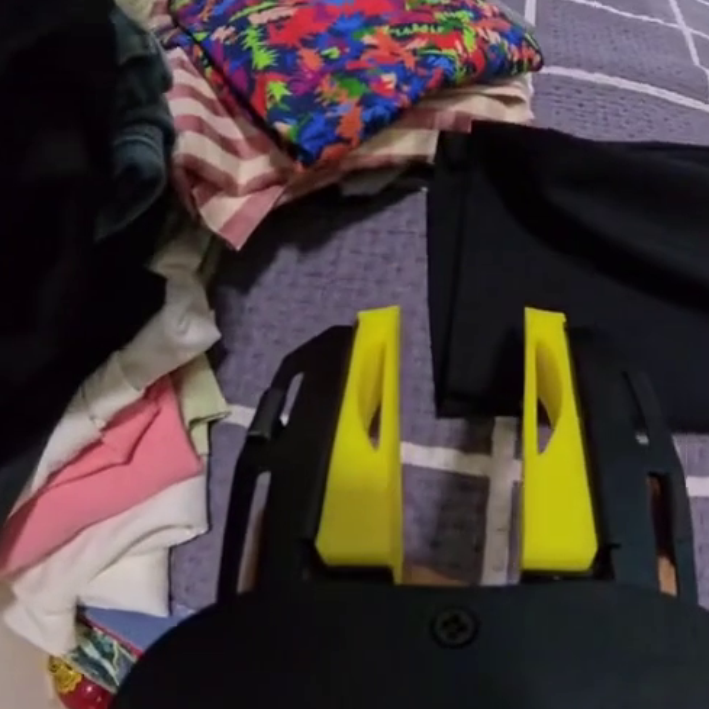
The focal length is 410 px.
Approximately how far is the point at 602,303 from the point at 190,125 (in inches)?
10.56

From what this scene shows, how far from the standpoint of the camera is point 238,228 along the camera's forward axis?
22.9 cm

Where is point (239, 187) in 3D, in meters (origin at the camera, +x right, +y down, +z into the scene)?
(-0.073, -0.097, 0.233)

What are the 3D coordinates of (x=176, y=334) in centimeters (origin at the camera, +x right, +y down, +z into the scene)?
(-9.9, -0.9, 21.9)

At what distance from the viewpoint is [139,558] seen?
8.47 inches

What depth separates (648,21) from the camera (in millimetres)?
308

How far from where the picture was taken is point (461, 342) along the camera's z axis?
0.233 m

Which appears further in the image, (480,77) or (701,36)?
(701,36)

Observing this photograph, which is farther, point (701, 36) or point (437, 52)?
point (701, 36)

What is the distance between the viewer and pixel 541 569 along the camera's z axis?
0.060 m

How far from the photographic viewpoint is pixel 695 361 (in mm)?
191

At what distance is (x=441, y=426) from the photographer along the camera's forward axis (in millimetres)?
226

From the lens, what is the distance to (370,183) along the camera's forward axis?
25.3cm

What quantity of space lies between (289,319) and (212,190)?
0.304ft

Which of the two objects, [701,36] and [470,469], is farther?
[701,36]

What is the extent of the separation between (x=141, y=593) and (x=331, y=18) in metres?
0.373

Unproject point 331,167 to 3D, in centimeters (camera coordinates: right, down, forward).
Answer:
(-1.8, -11.0, 22.9)

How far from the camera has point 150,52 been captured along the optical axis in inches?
5.70

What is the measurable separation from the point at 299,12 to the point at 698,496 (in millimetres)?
397

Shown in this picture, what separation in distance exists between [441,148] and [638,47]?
12.84 inches

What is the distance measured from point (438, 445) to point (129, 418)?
17.2 centimetres
